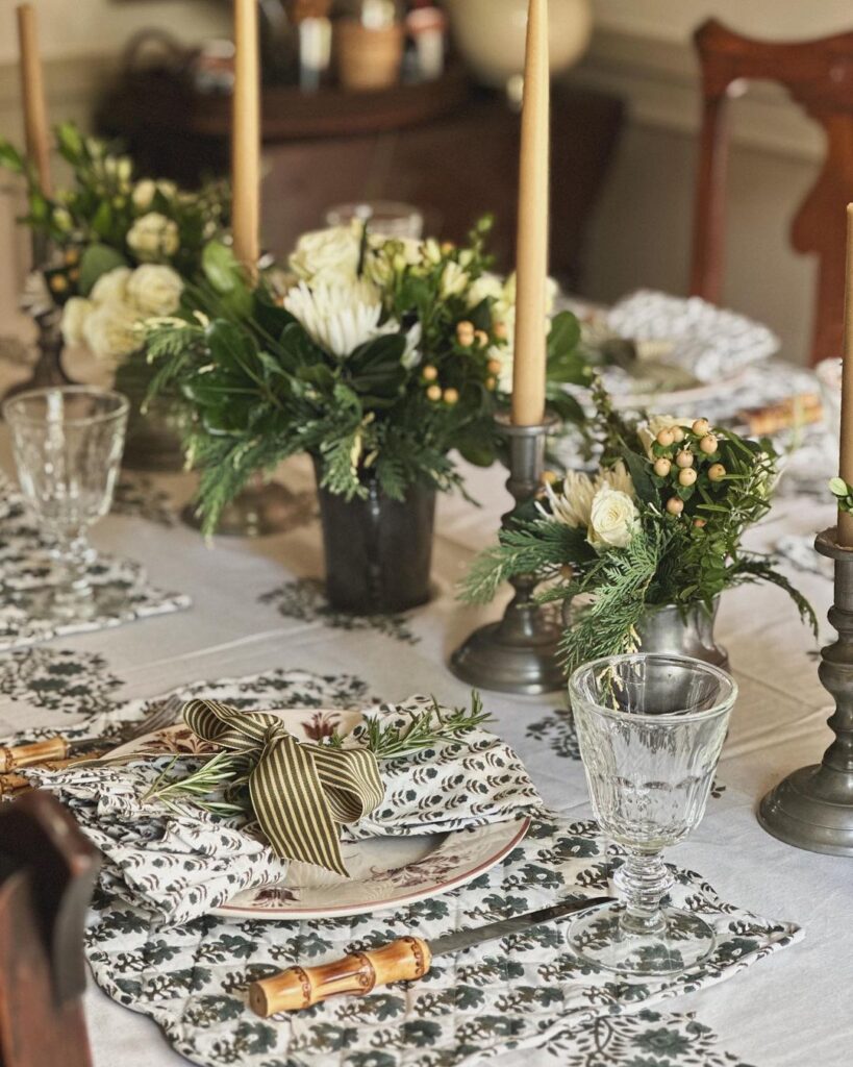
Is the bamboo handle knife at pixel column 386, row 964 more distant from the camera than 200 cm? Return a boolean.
False
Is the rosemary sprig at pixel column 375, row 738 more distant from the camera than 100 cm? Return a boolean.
True
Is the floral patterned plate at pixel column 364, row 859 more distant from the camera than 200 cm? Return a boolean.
False
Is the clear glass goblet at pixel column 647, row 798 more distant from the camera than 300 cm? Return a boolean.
False
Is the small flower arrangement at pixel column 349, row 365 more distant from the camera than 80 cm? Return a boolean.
True
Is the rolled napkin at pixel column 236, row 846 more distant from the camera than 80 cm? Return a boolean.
True
